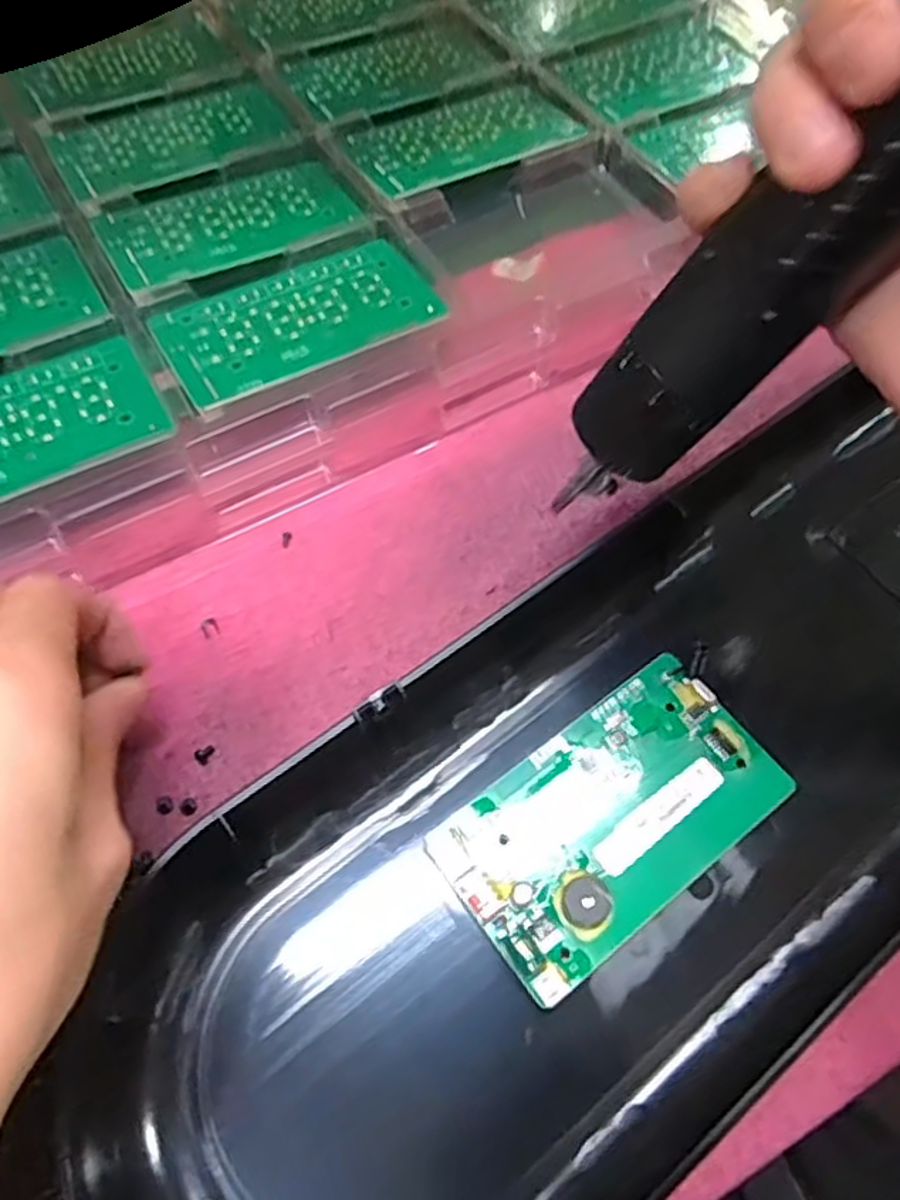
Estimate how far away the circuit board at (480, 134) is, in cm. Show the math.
Opposite edges: (361, 171), (558, 107)
Physical span ≈ 9.6 cm
Apparent span = √((558 - 361)² + (171 - 107)²) = 207 px
Focal length ≈ 820 px
Distance = focal length · physical span / apparent span = 820 · 9.6 / 207 = 38.0 cm
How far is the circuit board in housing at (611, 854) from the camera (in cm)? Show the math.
Opposite edges: (482, 931), (728, 711)
Physical span ≈ 10.3 cm
Apparent span = √((728 - 482)² + (931 - 711)²) = 330 px
Distance = focal length · physical span / apparent span = 820 · 10.3 / 330 = 25.6 cm
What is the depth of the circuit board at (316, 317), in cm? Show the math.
Opposite edges: (171, 366), (423, 275)
Physical span ≈ 10.7 cm
Apparent span = √((423 - 171)² + (366 - 275)²) = 268 px
Distance = focal length · physical span / apparent span = 820 · 10.7 / 268 = 32.7 cm
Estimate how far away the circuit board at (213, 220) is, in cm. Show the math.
Opposite edges: (111, 260), (343, 188)
Physical span ≈ 10.5 cm
Apparent span = √((343 - 111)² + (260 - 188)²) = 243 px
Distance = focal length · physical span / apparent span = 820 · 10.5 / 243 = 35.4 cm
